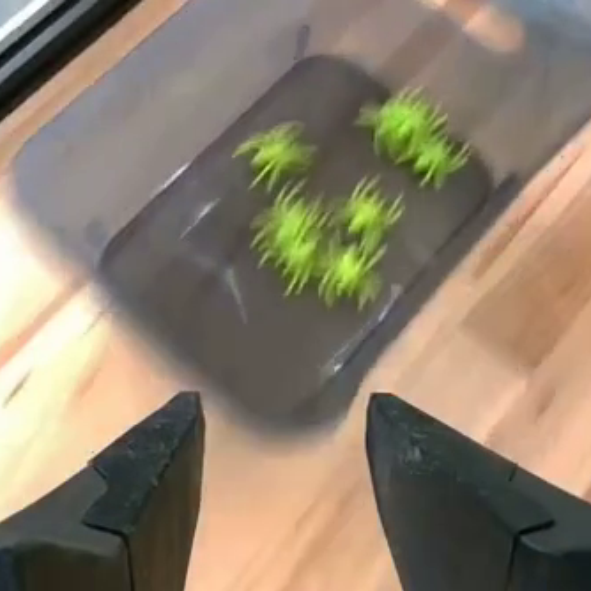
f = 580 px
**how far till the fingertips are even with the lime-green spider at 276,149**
Around 7.5 in

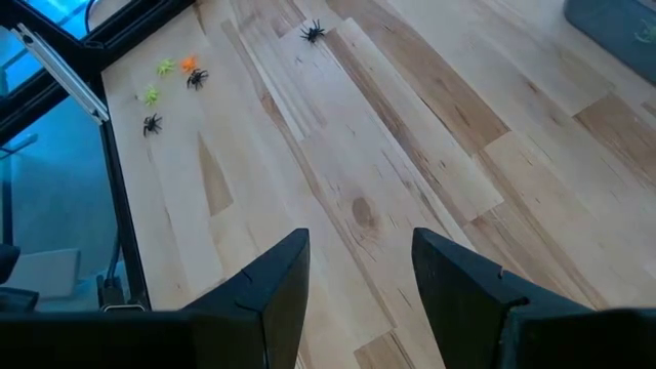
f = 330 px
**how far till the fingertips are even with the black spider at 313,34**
Around 14.1 in

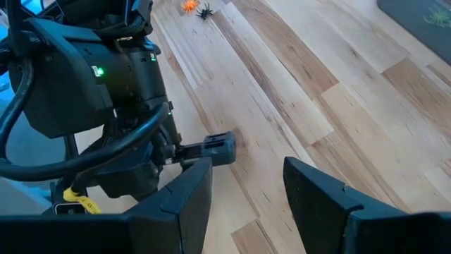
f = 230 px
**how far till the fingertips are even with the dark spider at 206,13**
Around 13.9 in

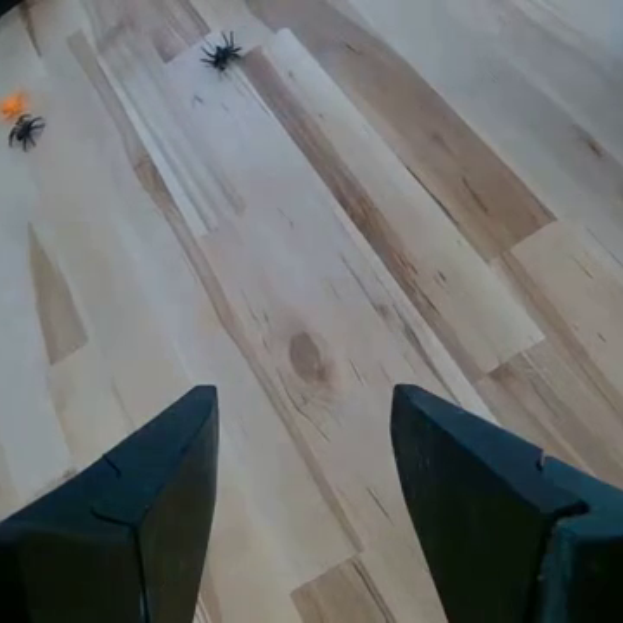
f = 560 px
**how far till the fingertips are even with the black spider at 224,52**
Around 14.2 in

